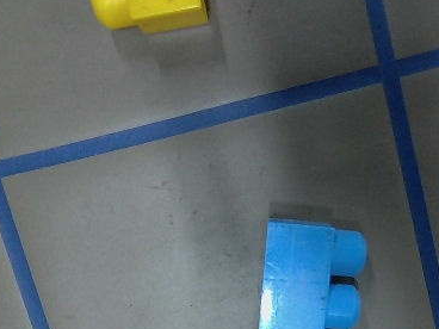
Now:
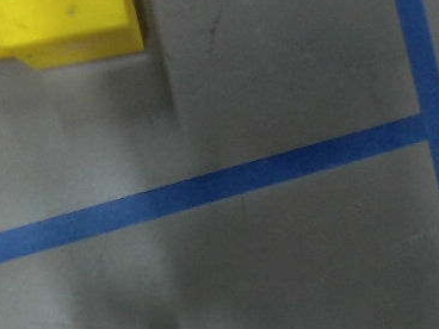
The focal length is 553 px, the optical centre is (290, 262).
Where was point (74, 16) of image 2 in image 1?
[173, 3]
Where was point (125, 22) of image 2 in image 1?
[199, 5]
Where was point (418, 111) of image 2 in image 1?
[376, 63]
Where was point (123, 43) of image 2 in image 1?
[197, 18]
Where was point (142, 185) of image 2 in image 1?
[205, 105]
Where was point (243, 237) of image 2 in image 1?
[265, 139]
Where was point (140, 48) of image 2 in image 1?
[206, 21]
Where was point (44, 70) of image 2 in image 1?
[151, 34]
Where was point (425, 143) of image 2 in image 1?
[381, 84]
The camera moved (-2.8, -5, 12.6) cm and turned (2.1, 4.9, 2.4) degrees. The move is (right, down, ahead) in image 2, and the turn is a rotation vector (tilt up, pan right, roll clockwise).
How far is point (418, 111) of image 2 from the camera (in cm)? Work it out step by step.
In image 1: (376, 63)
Lens distortion: small
With the camera's turn undone = (376, 63) rotated by (-2.1, -4.9, -2.4) degrees = (320, 85)
Shift in x = 320 - 418 = -98 px
Pixels from centre = 320 - 290 = 30 px
Depth = (focal length × move right - pixels from centre × move ahead) / shift = (553 × (-2.8) - 30 × 12.6) / (-98) = (-1548.4 - 378) / (-98) = -1926.4 / (-98) = 19.7 cm
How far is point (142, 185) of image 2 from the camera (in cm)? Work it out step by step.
In image 1: (205, 105)
Lens distortion: small
With the camera's turn undone = (205, 105) rotated by (-2.1, -4.9, -2.4) degrees = (151, 129)
Shift in y = 129 - 185 = -56 px
Pixels from centre = 129 - 262 = -133 px
Depth = (focal length × move down - pixels from centre × move ahead) / shift = (553 × (-5) - (-133) × 12.6) / (-56) = (-2765 - (-1675.8)) / (-56) = -1089.2 / (-56) = 19.4 cm
